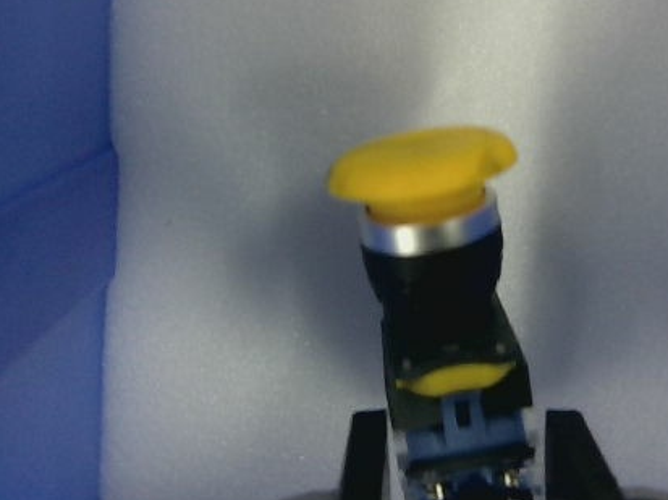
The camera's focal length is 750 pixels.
the blue bin near x=4, y=175 vertical alignment error from the gripper's centerline, hand camera	up by 6 centimetres
gripper line-up move for the yellow button near x=419, y=175	left by 1 centimetre; up by 6 centimetres
the blue bin near x=4, y=175 L-R distance from jaws	left by 8 centimetres
